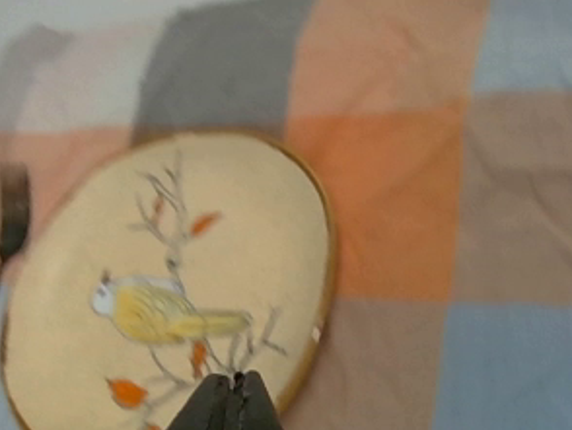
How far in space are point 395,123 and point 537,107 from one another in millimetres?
69

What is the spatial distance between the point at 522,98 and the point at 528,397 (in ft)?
0.466

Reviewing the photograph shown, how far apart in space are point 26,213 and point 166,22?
0.149 meters

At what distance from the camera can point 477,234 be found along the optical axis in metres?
0.355

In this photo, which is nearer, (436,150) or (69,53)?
(436,150)

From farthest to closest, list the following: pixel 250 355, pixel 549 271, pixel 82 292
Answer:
1. pixel 82 292
2. pixel 250 355
3. pixel 549 271

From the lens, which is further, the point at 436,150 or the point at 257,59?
the point at 257,59

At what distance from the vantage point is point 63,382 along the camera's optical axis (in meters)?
0.406

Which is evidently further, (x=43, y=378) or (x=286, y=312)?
(x=43, y=378)

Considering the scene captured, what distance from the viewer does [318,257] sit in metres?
0.374

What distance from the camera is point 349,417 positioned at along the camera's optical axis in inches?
13.32

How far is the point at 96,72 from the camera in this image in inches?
19.70

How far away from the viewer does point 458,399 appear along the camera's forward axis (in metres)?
0.323

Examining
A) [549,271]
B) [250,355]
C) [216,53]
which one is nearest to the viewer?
[549,271]

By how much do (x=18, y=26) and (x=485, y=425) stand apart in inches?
18.80

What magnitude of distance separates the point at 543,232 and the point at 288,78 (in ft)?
0.541

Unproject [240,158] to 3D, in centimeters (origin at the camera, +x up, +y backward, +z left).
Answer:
(3.0, -42.4, 2.5)

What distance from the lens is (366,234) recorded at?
0.378m

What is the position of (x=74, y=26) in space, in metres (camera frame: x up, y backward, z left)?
(0.139, -0.579, 0.157)

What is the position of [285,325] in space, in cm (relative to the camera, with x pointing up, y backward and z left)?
(-5.4, -37.0, 0.1)

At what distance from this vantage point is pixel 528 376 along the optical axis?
31.5cm

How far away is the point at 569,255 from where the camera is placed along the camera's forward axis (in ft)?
1.093

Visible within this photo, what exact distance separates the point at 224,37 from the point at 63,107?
0.384ft
